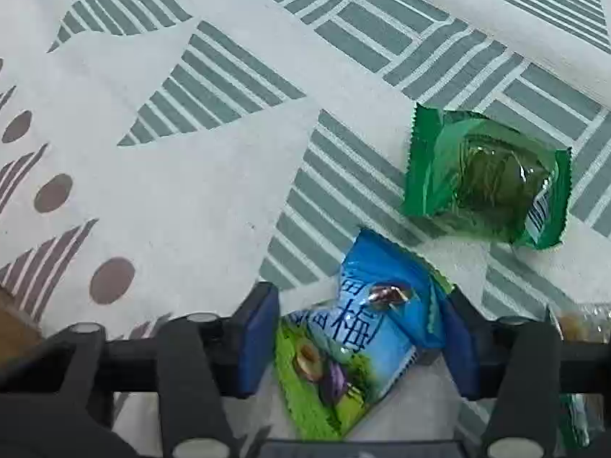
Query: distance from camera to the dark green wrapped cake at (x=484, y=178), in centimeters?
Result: 16.6 centimeters or so.
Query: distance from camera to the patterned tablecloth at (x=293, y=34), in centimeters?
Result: 23.9 centimeters or so.
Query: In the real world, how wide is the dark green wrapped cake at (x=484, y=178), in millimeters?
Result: Somewhere near 40 millimeters.
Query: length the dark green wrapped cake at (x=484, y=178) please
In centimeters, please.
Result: That's around 5.6 centimeters.
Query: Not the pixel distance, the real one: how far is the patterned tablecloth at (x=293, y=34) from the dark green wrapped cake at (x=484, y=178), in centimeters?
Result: I'd say 11.9 centimeters.
